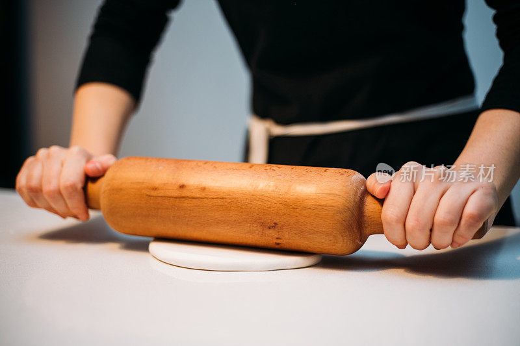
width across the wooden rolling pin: 66 mm
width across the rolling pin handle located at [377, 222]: 26 mm
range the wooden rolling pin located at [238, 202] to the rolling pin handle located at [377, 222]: 111 mm
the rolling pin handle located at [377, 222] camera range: 490 mm
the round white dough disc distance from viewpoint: 504 mm
